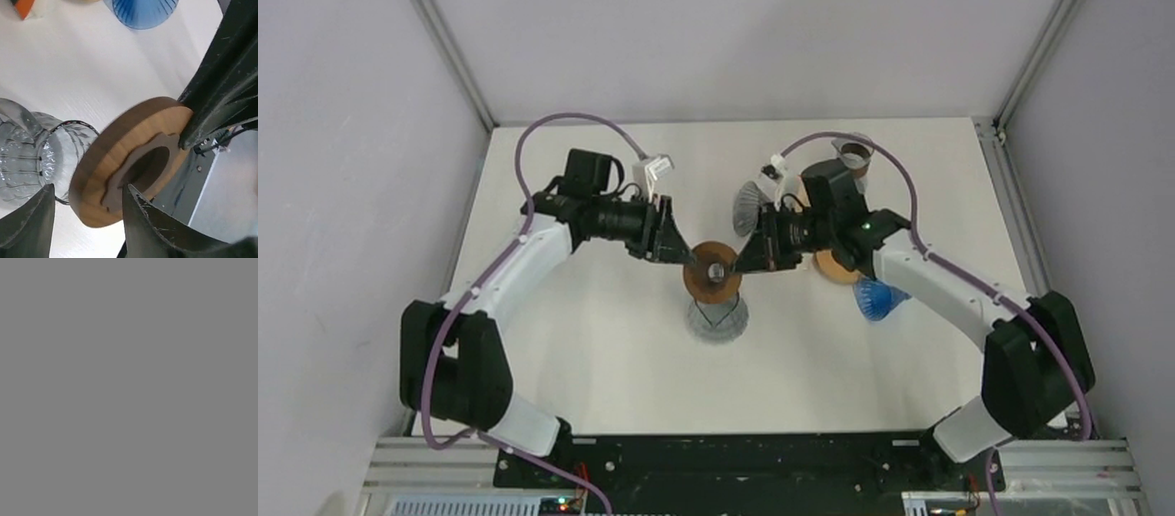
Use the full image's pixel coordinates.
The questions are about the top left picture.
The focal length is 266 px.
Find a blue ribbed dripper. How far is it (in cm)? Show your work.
Location: (144, 7)
Edges: (111, 11), (173, 11)
Size in the image = 173 - 111 = 62 px
Real size ~ 9.3 cm
Distance = focal length * real size / size in the image = 266 * 9.3 / 62 = 39.9 cm
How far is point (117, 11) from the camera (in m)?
0.396
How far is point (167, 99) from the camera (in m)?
0.157
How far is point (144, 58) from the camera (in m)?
0.443
